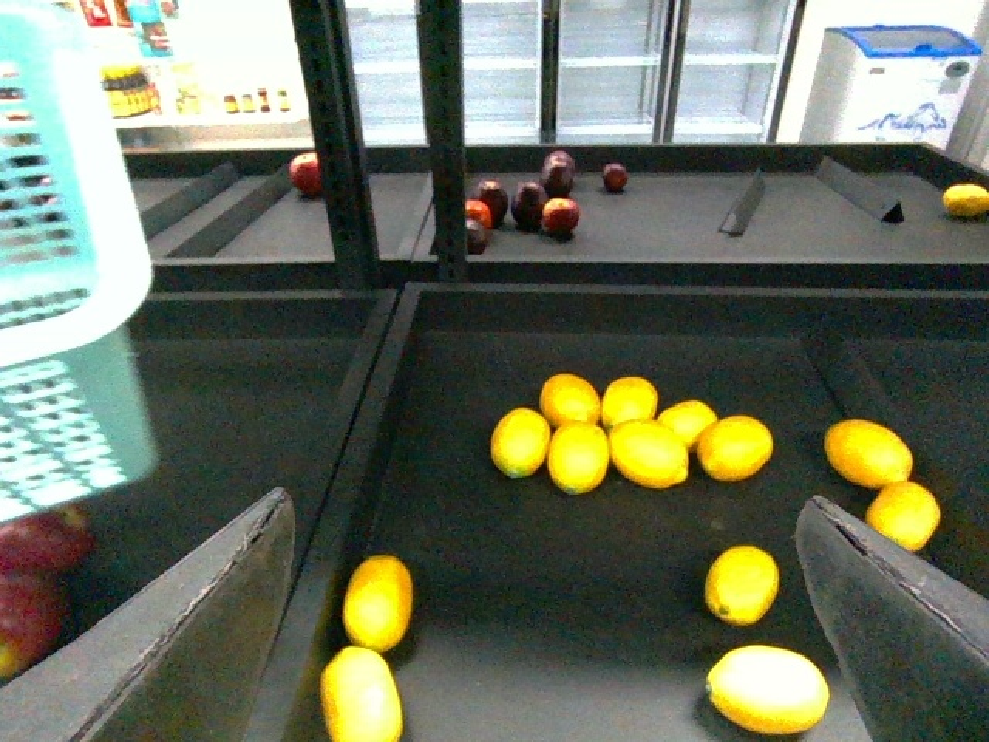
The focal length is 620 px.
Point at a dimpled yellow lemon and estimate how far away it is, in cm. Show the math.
Pixel: (567, 398)
Edges: (539, 401), (598, 396)
Span in pixels = √((598 − 539)² + (401 − 396)²) = 59 px
Real span ≈ 7.0 cm
Distance from the camera = focal length × real span ÷ span in pixels = 620 × 7.0 ÷ 59 = 73.6 cm
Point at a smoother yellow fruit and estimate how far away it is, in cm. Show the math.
Pixel: (379, 588)
Edges: (377, 555), (377, 651)
Span in pixels = 651 − 555 = 96 px
Real span ≈ 7.9 cm
Distance from the camera = focal length × real span ÷ span in pixels = 620 × 7.9 ÷ 96 = 51.0 cm
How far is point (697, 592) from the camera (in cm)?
55.7
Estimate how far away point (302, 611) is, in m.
0.48
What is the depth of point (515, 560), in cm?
59.2
